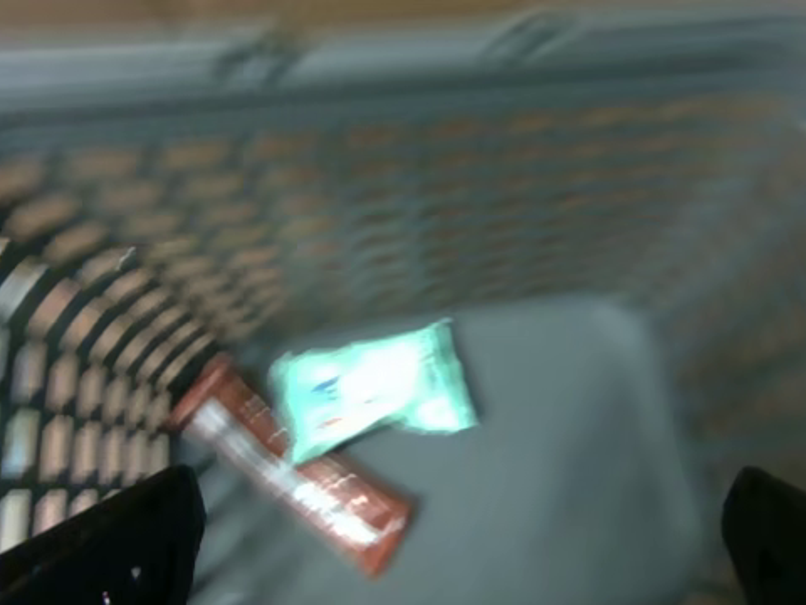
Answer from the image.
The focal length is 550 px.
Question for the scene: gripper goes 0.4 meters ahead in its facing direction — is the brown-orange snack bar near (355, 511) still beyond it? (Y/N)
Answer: N
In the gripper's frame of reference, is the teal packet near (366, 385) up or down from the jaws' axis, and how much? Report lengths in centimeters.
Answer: down: 15.1 centimeters
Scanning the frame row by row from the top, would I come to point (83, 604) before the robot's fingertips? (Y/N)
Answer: N
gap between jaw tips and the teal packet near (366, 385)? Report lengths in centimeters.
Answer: roughly 30.1 centimeters
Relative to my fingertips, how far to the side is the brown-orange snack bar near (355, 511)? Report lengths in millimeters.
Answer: left: 71 millimeters
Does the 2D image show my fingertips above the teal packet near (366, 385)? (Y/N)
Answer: N
